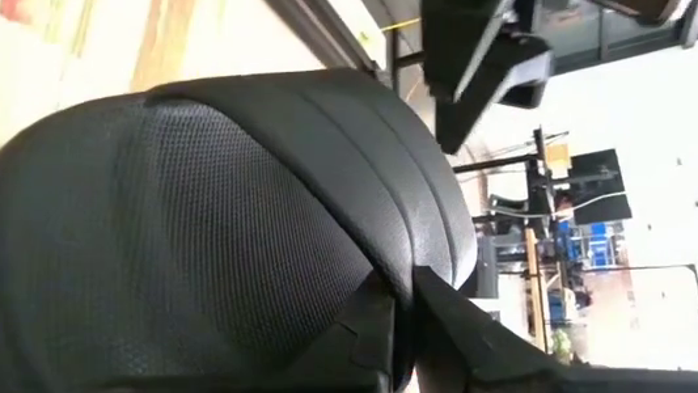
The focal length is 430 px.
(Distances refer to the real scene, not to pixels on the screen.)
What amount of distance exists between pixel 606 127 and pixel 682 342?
2146mm

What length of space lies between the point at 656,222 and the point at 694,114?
109.7 centimetres

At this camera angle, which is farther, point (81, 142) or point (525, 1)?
point (525, 1)

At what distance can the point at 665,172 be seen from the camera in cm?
396.1

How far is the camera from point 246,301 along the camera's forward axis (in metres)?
0.099

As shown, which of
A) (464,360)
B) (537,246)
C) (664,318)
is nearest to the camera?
(464,360)

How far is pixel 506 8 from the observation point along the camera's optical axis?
162 millimetres

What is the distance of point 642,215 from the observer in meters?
3.944

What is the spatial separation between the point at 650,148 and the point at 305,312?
4.999 meters

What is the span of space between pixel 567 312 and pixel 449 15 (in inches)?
124.94

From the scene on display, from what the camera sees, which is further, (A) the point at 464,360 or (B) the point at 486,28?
(B) the point at 486,28

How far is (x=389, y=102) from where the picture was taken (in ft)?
0.403

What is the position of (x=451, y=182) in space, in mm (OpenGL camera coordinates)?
(30, 4, -123)

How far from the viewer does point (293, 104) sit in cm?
10.3

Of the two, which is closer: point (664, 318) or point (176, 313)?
point (176, 313)

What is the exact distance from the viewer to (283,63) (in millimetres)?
475

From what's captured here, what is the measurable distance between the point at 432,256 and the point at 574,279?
3418 millimetres

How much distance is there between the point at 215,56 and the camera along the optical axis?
381 millimetres

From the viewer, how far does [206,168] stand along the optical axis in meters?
0.101

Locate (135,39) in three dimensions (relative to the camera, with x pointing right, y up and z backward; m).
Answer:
(-0.152, 0.111, -0.310)

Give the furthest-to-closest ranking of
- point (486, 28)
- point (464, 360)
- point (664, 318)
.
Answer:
point (664, 318) → point (486, 28) → point (464, 360)

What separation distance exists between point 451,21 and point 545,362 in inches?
5.43

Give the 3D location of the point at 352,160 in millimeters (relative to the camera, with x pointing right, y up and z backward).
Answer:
(1, 8, -98)
